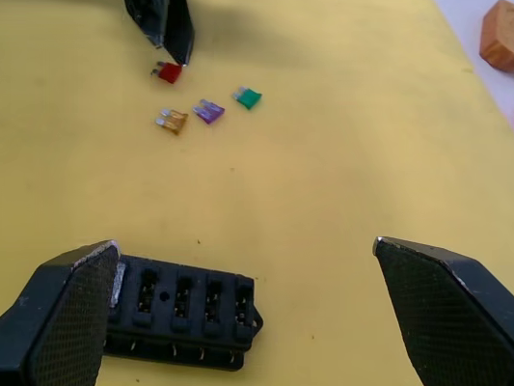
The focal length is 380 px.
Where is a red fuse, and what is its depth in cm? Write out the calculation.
Position in the image: (168, 71)
Edges: (157, 66), (178, 76)
Apparent span = √((178 - 157)² + (76 - 66)²) = 23 px
True span ≈ 1.8 cm
Depth = focal length × true span / apparent span = 380 × 1.8 / 23 = 29.7 cm
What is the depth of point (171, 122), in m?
0.26
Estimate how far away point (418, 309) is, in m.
0.08
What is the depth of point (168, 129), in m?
0.26
